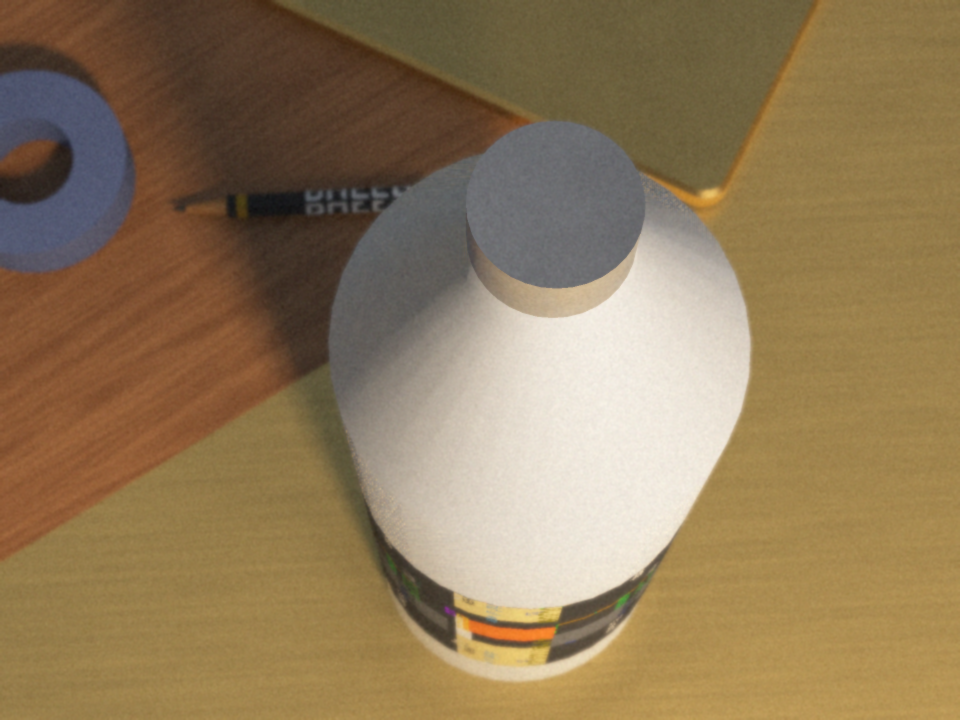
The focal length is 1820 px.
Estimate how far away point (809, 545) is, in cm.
60.2
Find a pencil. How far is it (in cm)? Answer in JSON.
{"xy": [297, 202], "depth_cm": 62.7}
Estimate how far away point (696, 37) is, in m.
0.641
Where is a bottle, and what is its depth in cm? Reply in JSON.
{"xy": [534, 393], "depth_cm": 33.3}
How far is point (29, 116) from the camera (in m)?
0.624
